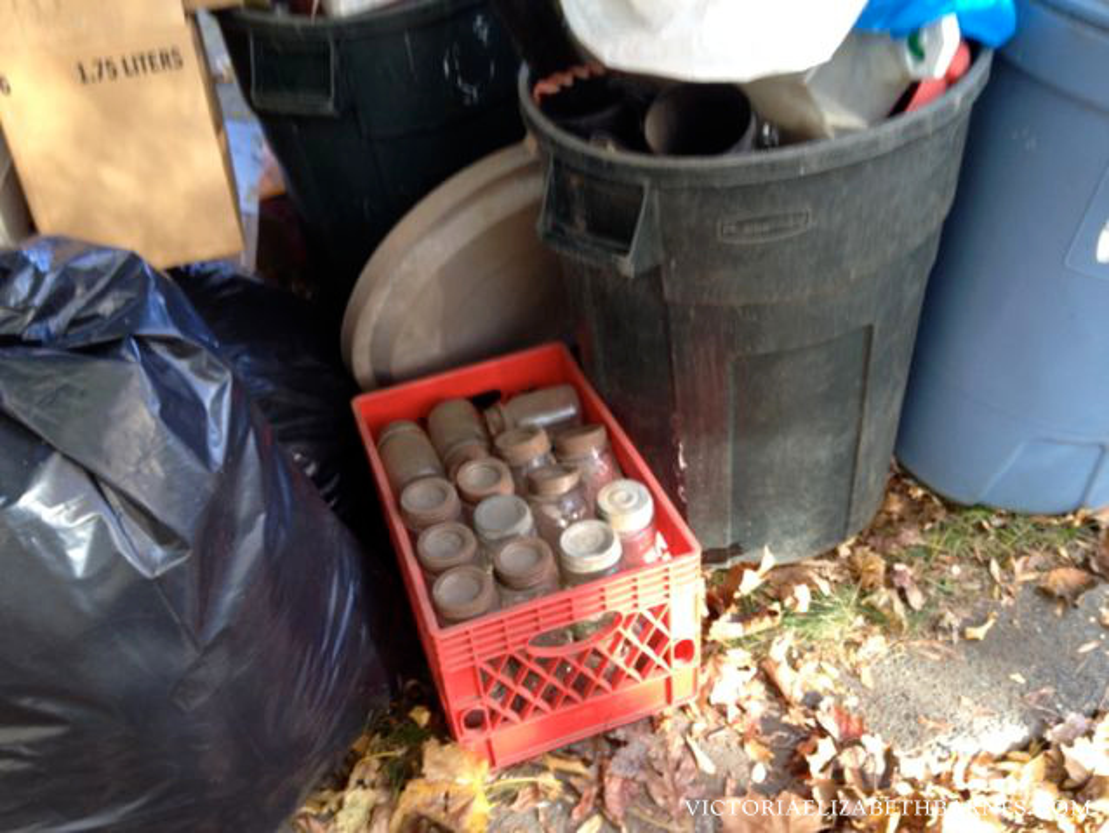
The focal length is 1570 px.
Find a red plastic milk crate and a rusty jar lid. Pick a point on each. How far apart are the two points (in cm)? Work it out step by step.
Red plastic milk crate: at (503, 644), depth ≈ 195.2 cm
Rusty jar lid: at (588, 546), depth ≈ 202.3 cm
Offset across the image ≈ 15.8 cm
Depth offset = 202.3 − 195.2 = 7.1 cm
Total distance = √(offset across the image² + depth offset²) = √(15.8² + 7.1²) = 17.3 cm
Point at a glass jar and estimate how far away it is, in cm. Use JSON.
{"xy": [536, 409], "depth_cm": 227.5}
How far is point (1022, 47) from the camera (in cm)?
192.8
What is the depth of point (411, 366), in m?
2.393
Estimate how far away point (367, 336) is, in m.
2.332
